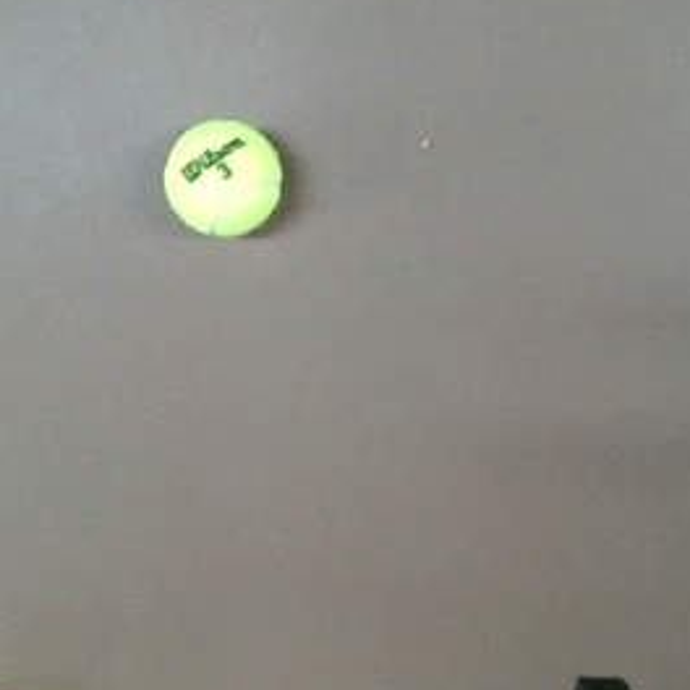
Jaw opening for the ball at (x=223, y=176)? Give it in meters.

0.066 metres

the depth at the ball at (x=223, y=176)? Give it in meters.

0.575 metres

